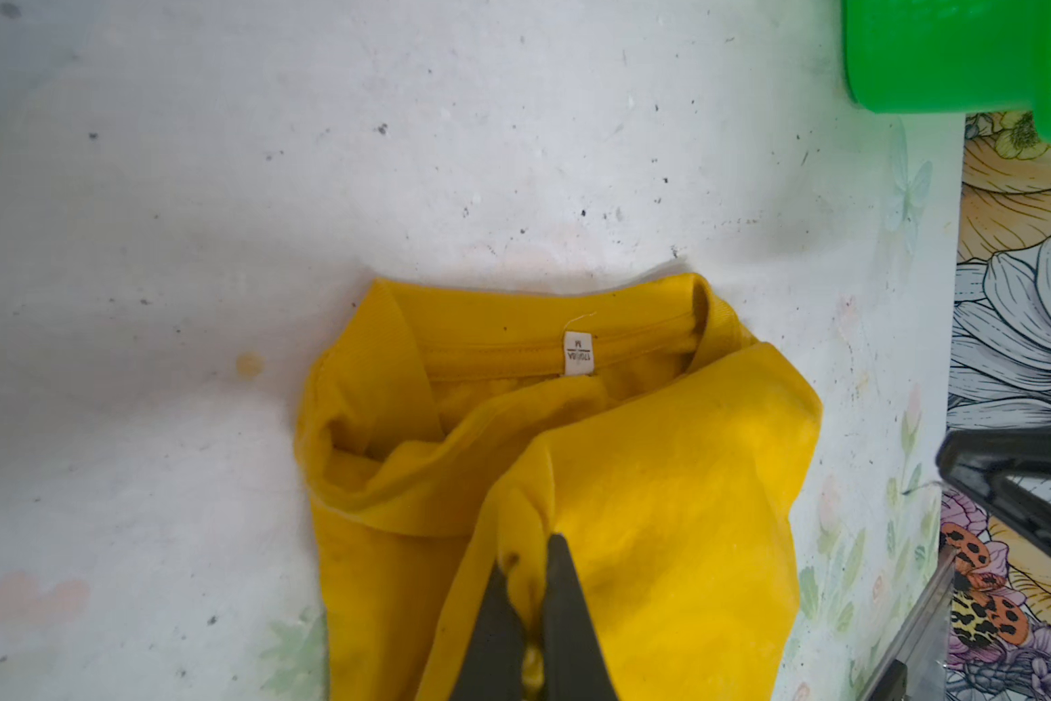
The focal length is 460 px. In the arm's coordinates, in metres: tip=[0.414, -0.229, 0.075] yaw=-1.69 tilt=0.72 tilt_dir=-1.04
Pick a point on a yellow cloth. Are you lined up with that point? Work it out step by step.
Yellow cloth: pixel (461, 453)
Where the gripper would land, going straight down: (452, 501)
Gap right in the image ≈ 0.004 m
Gap up in the image ≈ 0.013 m
Image right, in the arm's axes = (cos(yaw), sin(yaw)) = (cos(-1.69), sin(-1.69)) = (-0.119, -0.993)
Image up, in the arm's axes = (-sin(yaw), cos(yaw)) = (0.993, -0.119)
Move = gap right × image right + gap up × image up = 0.004 × (-0.119, -0.993) + 0.013 × (0.993, -0.119) = (0.012, -0.006) m
Goal = tip + move = (0.414, -0.229) + (0.012, -0.006) = (0.426, -0.235) m
Distance to move = √(0.012² + (-0.006)²) = 0.013 m
Lined up (within 0.02 m)? 0.013 < 0.02, so yes
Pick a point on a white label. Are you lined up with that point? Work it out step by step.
White label: pixel (579, 346)
Where the gripper would land, going straight down: (452, 501)
Gap right in the image ≈ 0.061 m
Gap up in the image ≈ 0.034 m
Image right, in the arm's axes = (cos(yaw), sin(yaw)) = (cos(-1.69), sin(-1.69)) = (-0.119, -0.993)
Image up, in the arm's axes = (-sin(yaw), cos(yaw)) = (0.993, -0.119)
Move = gap right × image right + gap up × image up = 0.061 × (-0.119, -0.993) + 0.034 × (0.993, -0.119) = (0.027, -0.065) m
Goal = tip + move = (0.414, -0.229) + (0.027, -0.065) = (0.441, -0.294) m
Distance to move = √(0.027² + (-0.065)²) = 0.070 m
Lined up (within 0.02 m)? 0.070 ≥ 0.02, so no
